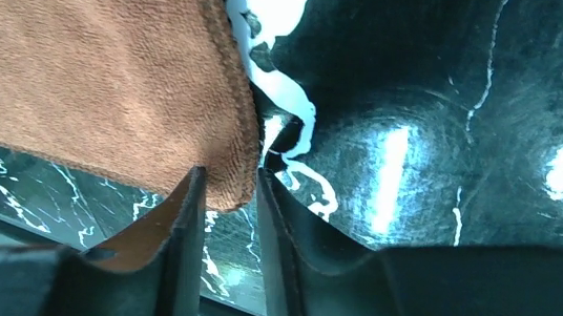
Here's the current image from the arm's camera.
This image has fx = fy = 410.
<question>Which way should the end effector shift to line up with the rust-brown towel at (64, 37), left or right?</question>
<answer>left</answer>
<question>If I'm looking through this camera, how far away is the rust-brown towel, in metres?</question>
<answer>0.141</answer>
